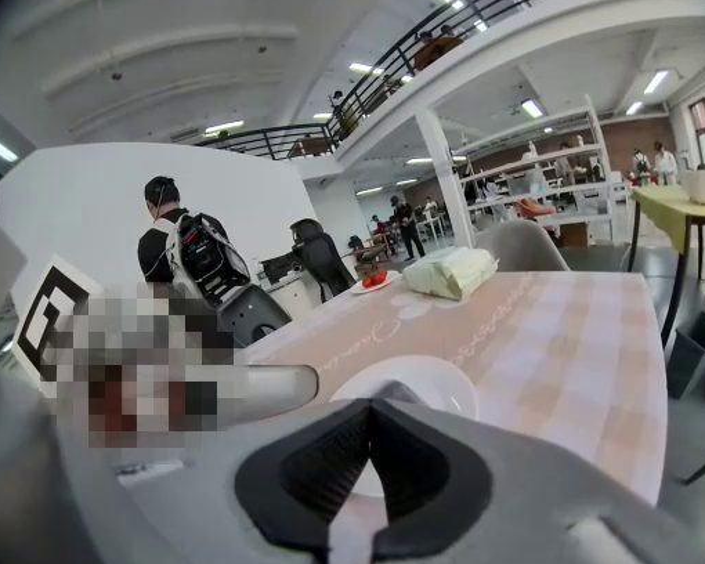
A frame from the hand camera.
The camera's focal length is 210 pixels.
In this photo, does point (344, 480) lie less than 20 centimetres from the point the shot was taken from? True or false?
true
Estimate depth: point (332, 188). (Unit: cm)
It's 464.3 centimetres away.
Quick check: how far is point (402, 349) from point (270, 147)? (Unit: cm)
462.0 centimetres or so.
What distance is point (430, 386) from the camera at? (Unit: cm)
Point (430, 386) sits about 17.7 centimetres away.
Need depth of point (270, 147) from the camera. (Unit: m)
Roughly 3.599 metres from the viewpoint.
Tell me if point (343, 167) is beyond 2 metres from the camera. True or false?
true
